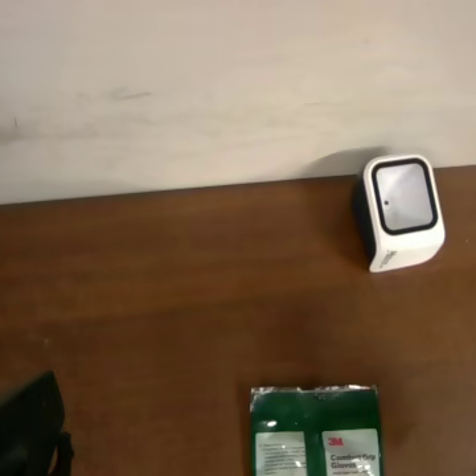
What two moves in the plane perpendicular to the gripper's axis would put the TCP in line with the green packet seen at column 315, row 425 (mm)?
In the gripper's frame, pointing the fingers straight at the green packet seen at column 315, row 425 calls for a shift of 40 millimetres to the right and 304 millimetres down.

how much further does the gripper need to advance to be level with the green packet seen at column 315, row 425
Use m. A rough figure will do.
The fingertips would draw even with the green packet seen at column 315, row 425 after a forward move of 0.25 metres.

